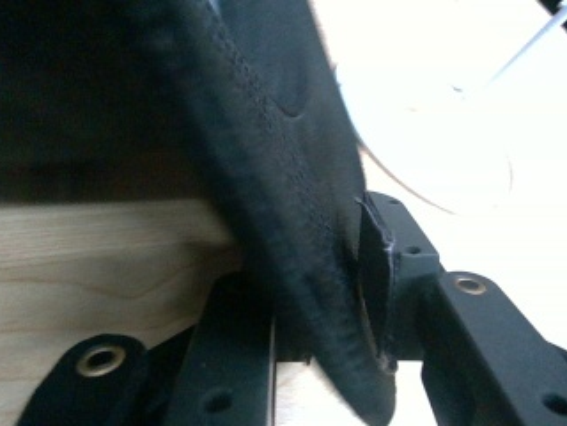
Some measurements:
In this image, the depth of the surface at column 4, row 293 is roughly 11 cm.
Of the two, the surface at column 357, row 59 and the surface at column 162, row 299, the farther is the surface at column 357, row 59.
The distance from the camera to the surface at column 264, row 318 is 7 cm.
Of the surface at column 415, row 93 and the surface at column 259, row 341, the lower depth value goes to the surface at column 259, row 341.
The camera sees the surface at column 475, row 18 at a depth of 38 cm.
